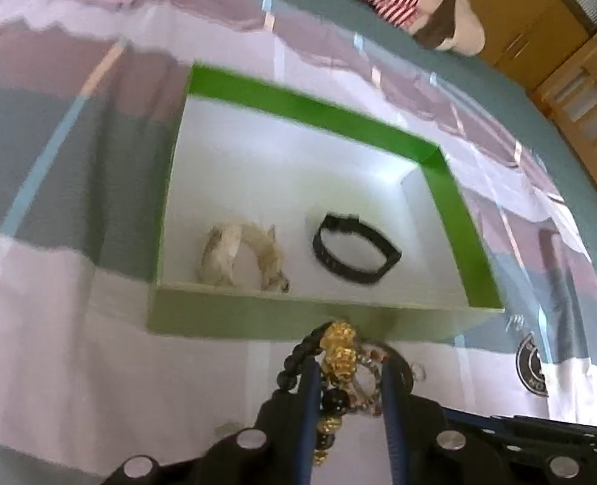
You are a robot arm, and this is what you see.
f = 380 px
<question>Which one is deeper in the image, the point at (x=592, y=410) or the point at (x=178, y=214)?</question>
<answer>point at (x=592, y=410)</answer>
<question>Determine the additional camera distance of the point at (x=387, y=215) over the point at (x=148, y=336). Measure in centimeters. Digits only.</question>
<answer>17.3</answer>
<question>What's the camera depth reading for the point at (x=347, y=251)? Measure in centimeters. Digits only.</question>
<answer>33.9</answer>
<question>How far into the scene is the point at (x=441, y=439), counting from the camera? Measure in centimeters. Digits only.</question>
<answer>7.0</answer>
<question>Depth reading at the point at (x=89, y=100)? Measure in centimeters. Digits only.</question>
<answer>29.3</answer>
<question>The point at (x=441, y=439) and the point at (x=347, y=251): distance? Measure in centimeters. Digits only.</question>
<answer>27.1</answer>
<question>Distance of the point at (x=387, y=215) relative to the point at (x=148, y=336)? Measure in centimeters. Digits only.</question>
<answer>27.3</answer>
